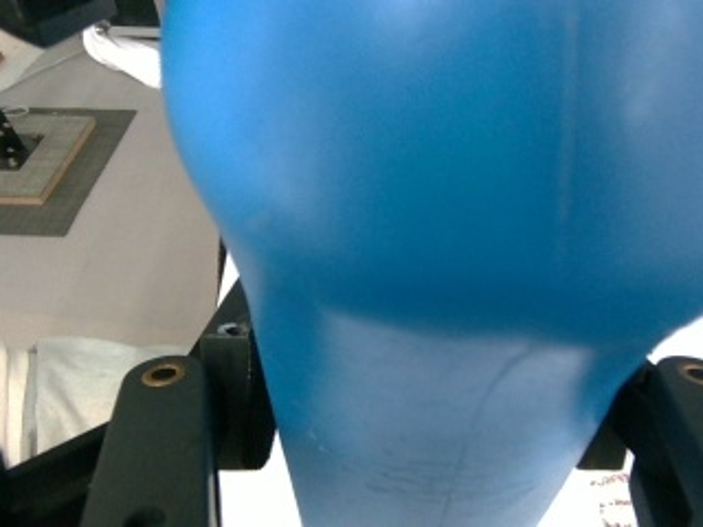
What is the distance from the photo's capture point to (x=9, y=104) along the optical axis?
1675mm

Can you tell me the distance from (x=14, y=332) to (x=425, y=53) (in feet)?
4.290

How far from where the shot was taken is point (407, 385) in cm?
5.6

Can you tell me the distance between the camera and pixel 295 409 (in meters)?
0.070

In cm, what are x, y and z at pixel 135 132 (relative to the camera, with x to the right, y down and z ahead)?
(-71.2, -43.1, 157.5)

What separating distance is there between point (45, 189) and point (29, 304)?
0.397m

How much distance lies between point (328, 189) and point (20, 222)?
154.9 centimetres

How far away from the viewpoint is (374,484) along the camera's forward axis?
0.075 metres

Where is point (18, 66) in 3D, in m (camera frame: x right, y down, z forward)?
(-1.292, -0.764, 1.854)

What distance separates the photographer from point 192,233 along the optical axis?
127.4cm

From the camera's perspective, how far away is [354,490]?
7.9 cm

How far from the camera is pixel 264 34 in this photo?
1.65 inches

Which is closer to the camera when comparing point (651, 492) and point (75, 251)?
point (651, 492)

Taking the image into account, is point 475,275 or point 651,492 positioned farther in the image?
point 651,492

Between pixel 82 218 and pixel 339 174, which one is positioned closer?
pixel 339 174

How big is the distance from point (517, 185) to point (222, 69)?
2.9 cm

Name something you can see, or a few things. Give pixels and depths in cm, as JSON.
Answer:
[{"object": "blue wall", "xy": [486, 165], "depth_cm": 4.1}]

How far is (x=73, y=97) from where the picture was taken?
5.620 feet
